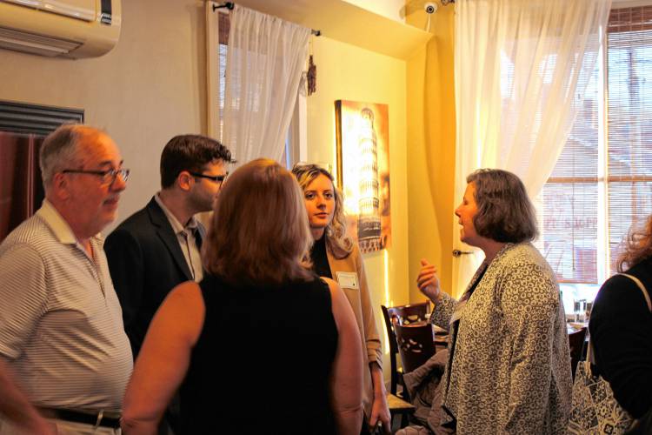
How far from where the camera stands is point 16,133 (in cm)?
304

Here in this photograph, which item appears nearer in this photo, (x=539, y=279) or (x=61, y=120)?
(x=539, y=279)

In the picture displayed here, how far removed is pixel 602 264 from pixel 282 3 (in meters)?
3.27

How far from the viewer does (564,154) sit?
5.60 metres

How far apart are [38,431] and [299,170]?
1554 millimetres

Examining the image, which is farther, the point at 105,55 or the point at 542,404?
the point at 105,55

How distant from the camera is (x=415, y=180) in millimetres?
6113

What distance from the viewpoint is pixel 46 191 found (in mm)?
1987

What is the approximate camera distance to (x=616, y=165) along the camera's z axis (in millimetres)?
5453

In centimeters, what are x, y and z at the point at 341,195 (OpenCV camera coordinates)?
(6, -9, 283)

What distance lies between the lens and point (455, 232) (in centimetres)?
578

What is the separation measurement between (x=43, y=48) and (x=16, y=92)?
24cm

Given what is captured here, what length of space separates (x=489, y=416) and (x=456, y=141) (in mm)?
3619

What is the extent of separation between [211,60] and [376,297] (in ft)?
8.50

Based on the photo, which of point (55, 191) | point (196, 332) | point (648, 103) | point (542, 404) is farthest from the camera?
point (648, 103)

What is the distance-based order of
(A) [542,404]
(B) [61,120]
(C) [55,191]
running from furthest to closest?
(B) [61,120] → (A) [542,404] → (C) [55,191]

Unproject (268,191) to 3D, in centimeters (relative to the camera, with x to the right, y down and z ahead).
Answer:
(-14, -6, 162)

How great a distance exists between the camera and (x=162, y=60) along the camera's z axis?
3.77 metres

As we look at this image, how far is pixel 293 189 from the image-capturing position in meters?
1.66

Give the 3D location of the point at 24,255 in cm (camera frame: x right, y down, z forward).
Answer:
(-79, 10, 177)

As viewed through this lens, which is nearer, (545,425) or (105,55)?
(545,425)

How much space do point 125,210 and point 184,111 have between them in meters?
0.71

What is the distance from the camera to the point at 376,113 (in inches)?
222
